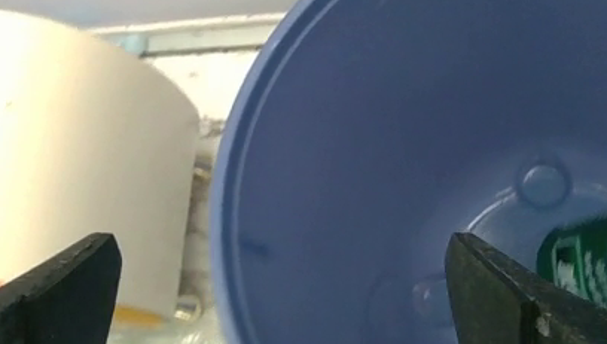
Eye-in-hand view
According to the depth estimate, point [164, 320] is 461 mm from the camera.
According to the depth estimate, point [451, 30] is 307 mm from the camera.
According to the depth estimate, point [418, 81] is 328 mm from the camera.
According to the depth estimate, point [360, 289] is 351 mm from the camera.
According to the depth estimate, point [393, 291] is 402 mm from the camera.
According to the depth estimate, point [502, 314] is 108 mm from the camera.
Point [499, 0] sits 295 mm from the camera.
